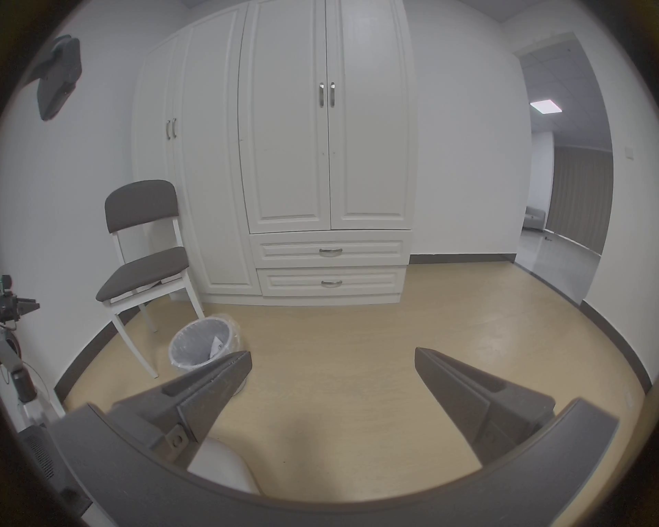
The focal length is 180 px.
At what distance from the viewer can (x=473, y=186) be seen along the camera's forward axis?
118.4 cm

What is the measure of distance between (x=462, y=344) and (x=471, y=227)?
1.175 m

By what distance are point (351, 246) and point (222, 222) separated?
65.5 cm

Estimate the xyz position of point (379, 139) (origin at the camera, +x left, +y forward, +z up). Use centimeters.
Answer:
(-21.3, 64.9, 52.5)

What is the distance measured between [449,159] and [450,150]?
0.242 ft

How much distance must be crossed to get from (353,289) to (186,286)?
2.567ft

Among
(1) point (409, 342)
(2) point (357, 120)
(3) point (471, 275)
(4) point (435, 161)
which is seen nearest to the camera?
(2) point (357, 120)

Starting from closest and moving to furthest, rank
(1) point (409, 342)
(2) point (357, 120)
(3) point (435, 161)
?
1. (2) point (357, 120)
2. (1) point (409, 342)
3. (3) point (435, 161)

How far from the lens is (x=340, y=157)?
2.254ft

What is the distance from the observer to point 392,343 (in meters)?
0.739

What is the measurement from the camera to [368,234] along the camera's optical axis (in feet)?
2.672

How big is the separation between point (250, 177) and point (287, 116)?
0.312m

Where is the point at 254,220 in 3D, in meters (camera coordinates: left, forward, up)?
(0.354, 0.799, 0.208)

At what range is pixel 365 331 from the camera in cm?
82.5

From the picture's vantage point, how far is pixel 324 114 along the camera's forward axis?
0.608 metres

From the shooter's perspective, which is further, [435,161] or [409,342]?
[435,161]

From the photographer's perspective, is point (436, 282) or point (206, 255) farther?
point (436, 282)

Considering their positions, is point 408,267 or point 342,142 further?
point 408,267

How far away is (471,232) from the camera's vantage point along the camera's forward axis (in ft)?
4.452

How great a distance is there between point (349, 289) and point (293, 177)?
2.039 feet

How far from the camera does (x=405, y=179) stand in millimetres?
718

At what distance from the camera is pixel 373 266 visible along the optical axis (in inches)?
35.09

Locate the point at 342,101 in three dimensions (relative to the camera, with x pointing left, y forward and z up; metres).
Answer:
(-0.053, 0.580, 0.676)
